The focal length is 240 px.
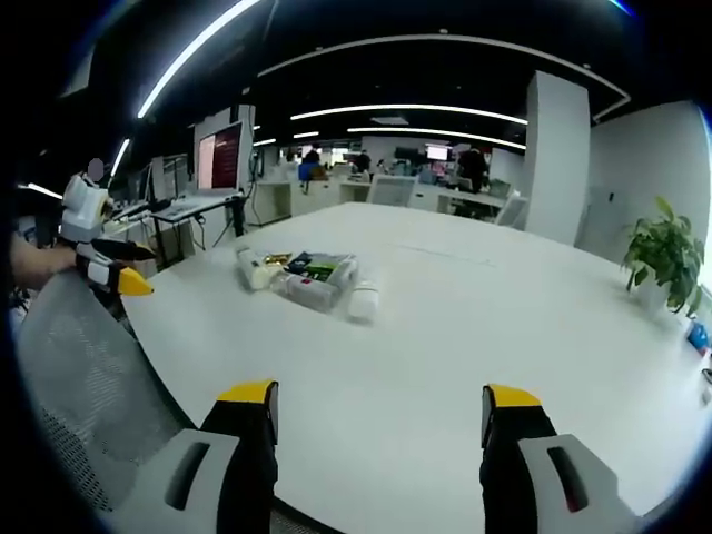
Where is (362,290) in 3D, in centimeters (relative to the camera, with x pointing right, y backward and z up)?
(-1.2, -33.5, -1.9)

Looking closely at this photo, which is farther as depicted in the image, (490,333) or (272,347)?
(490,333)

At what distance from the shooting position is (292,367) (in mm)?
236

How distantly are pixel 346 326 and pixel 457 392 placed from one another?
0.542 feet

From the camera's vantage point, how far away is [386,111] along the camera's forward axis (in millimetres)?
4709

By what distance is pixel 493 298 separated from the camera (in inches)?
15.32

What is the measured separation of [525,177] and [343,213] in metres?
2.769

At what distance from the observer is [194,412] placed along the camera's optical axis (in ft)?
0.513

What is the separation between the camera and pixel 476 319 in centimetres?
33.0

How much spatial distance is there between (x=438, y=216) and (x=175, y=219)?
104.7cm

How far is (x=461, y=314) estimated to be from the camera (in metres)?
0.343

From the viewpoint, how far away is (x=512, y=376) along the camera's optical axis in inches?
8.85

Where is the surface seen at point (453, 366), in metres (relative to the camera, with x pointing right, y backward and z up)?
(0.096, -0.247, -0.103)

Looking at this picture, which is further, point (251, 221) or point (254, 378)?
point (251, 221)

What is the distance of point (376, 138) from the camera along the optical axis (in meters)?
5.217

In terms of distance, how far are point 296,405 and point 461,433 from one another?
0.156 m

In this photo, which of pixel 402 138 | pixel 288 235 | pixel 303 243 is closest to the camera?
pixel 303 243

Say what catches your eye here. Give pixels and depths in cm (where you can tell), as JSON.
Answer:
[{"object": "mesh chair", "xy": [83, 384]}, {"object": "white bottle", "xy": [363, 302], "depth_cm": 31.8}]
